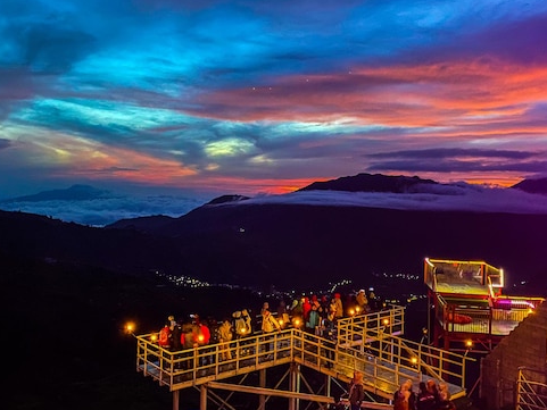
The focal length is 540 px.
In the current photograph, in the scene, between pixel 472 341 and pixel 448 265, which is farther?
pixel 448 265

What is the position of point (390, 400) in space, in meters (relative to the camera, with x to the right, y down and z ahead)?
(4.23, 7.08, 19.32)

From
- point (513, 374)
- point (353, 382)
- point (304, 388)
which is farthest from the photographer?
point (304, 388)

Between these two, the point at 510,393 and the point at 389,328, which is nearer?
the point at 510,393

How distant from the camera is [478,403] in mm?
21072

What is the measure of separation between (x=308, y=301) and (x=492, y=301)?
8301 mm

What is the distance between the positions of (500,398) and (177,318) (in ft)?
170

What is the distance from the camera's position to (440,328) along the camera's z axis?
978 inches

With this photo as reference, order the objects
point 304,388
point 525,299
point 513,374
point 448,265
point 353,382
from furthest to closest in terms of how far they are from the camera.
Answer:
point 304,388 > point 448,265 > point 525,299 > point 513,374 > point 353,382

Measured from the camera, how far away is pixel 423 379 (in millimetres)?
19697

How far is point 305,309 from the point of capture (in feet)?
73.8

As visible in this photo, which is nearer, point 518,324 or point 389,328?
point 518,324

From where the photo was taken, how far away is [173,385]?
18592 millimetres

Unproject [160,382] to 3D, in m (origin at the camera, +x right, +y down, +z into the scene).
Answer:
(-4.03, 6.36, 19.11)

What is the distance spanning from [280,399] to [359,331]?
13.5 metres

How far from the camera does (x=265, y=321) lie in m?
21.5

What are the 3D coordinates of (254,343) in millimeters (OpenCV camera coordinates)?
(-731, 5249, 20160)

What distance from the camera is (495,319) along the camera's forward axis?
24.0m

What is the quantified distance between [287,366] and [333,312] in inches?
790

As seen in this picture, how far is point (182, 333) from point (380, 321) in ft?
40.4

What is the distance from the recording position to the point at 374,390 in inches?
720

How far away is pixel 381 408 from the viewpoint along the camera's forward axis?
1955cm

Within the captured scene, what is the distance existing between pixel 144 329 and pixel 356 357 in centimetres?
4591
